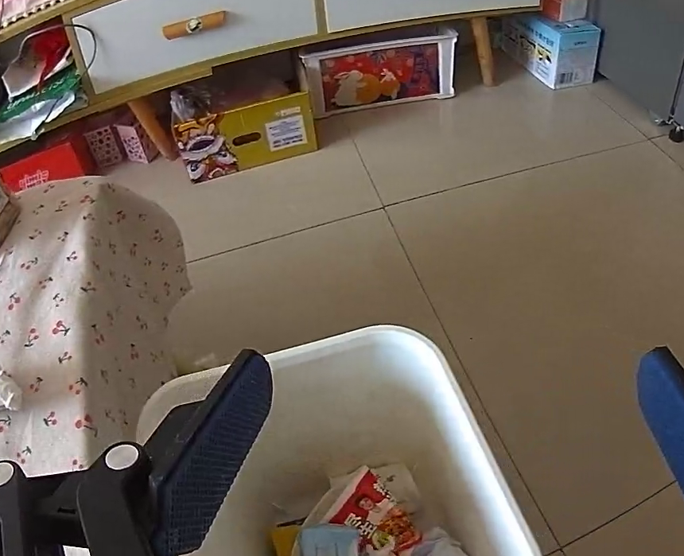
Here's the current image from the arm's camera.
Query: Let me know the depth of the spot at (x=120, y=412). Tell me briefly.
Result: From the lens, the spot at (x=120, y=412) is about 31.9 cm away.
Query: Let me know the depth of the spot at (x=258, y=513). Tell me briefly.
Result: From the lens, the spot at (x=258, y=513) is about 46.5 cm away.
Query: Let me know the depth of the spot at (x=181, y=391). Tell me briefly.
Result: From the lens, the spot at (x=181, y=391) is about 33.7 cm away.
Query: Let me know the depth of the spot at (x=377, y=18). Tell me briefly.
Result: From the lens, the spot at (x=377, y=18) is about 85.9 cm away.
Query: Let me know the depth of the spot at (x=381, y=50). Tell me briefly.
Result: From the lens, the spot at (x=381, y=50) is about 94.8 cm away.
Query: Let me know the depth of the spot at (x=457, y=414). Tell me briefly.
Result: From the lens, the spot at (x=457, y=414) is about 29.1 cm away.
